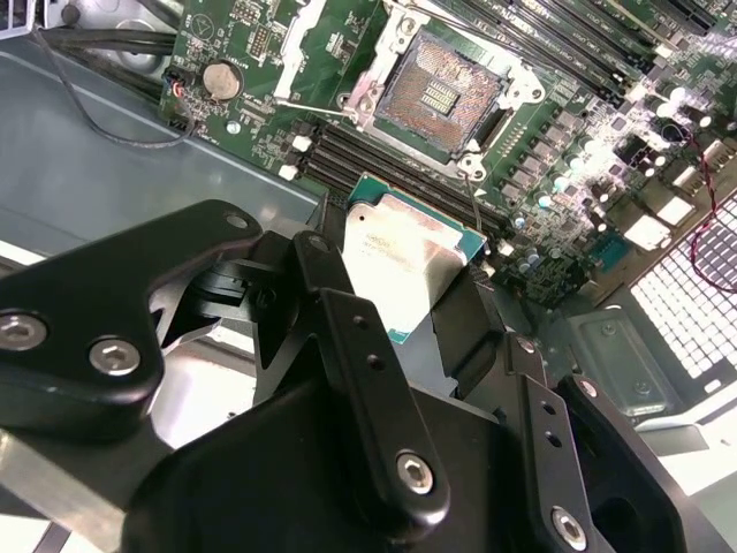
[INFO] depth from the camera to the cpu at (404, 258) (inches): 5.8
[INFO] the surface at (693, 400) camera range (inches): 8.7
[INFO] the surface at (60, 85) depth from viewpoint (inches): 9.7
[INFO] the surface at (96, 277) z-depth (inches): 2.9
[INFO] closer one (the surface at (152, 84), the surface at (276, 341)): surface at (276, 341)
